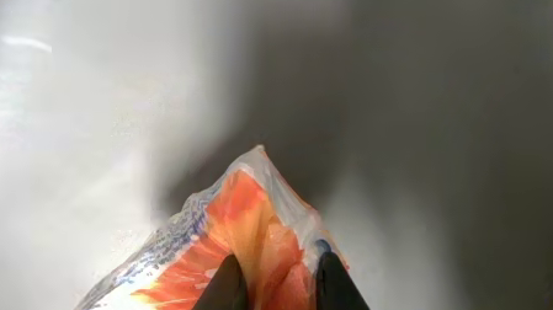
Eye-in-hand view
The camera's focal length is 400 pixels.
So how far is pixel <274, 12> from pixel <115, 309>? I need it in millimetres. Approximately 103 mm.
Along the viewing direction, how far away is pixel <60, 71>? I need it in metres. Approximately 0.137 m.
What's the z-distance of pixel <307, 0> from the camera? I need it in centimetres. Approximately 13.4 cm.
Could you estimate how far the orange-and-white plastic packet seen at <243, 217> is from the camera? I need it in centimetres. Approximately 9.8 cm.
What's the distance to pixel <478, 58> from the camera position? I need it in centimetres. Approximately 13.5 cm.
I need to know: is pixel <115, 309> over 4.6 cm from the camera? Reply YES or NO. YES.
